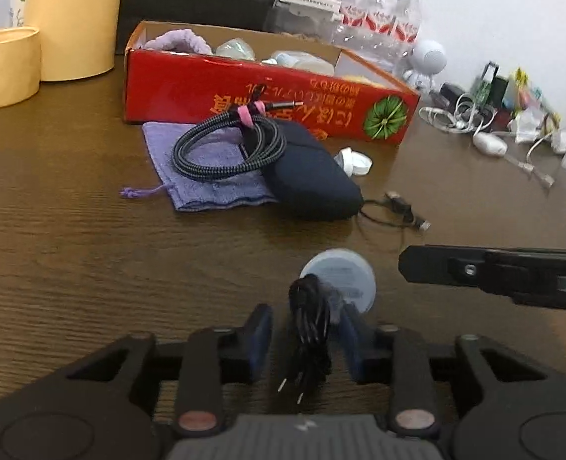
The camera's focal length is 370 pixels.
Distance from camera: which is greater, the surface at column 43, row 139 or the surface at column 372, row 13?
the surface at column 372, row 13
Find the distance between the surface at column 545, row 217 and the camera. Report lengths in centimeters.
38.8cm
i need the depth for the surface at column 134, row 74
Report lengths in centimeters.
29.0cm
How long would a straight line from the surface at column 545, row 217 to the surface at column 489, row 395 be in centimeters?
44.2cm
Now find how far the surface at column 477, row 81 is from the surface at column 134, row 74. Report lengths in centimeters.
79.2cm
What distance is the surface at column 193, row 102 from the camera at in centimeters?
32.6cm
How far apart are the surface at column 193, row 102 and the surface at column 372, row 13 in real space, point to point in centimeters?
47.0cm
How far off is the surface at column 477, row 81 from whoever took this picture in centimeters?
75.8cm
